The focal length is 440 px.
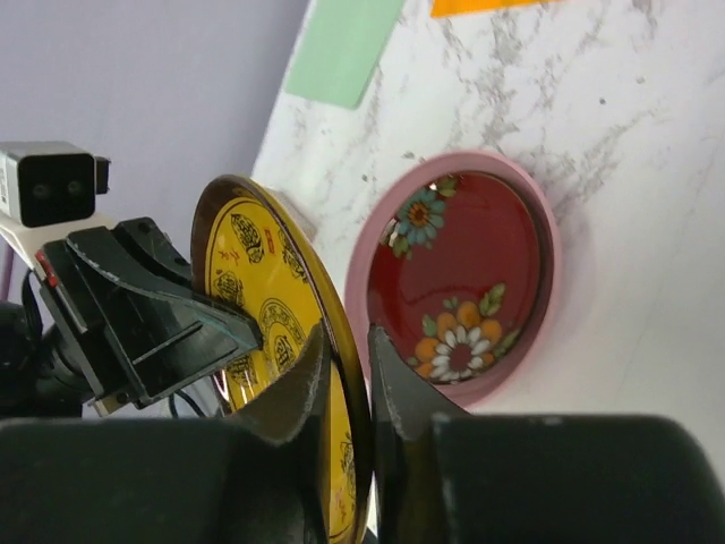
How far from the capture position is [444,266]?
0.339 meters

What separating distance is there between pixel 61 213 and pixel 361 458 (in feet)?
0.766

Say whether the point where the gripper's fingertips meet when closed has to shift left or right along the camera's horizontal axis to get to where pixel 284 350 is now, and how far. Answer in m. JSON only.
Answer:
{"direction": "left", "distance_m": 0.031}

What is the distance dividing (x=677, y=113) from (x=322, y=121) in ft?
1.295

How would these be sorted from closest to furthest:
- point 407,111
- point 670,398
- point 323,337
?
point 323,337
point 670,398
point 407,111

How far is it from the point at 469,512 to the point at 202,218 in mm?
191

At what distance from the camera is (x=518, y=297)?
0.922ft

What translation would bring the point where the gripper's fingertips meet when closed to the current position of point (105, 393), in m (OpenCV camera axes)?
(-0.130, 0.042, 0.079)

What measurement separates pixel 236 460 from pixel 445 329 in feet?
0.968

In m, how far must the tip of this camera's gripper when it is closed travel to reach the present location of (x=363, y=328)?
0.233

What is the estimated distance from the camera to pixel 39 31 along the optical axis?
539 mm

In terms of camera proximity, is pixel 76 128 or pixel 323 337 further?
pixel 76 128

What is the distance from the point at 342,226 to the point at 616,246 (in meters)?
0.277

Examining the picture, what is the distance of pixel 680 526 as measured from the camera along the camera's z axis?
30 millimetres

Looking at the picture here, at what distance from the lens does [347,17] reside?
0.565m

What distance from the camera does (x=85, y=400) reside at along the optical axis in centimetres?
28.7

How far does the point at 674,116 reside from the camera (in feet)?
0.821

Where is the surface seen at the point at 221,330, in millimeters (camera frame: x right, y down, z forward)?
(-66, 27, 211)

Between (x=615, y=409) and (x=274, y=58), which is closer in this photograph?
(x=615, y=409)

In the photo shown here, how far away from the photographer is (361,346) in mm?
376

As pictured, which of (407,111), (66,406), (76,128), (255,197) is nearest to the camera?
(255,197)

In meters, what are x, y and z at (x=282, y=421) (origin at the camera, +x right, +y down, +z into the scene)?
(-0.013, 0.024, 0.073)

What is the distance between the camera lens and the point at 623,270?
0.254 metres

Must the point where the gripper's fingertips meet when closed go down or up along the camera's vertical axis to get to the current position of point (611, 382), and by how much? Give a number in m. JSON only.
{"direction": "down", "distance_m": 0.041}

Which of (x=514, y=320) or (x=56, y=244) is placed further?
(x=514, y=320)

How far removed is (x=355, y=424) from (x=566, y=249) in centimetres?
21.9

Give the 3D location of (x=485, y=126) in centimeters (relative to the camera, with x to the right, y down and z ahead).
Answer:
(10.0, -11.8, 35.4)
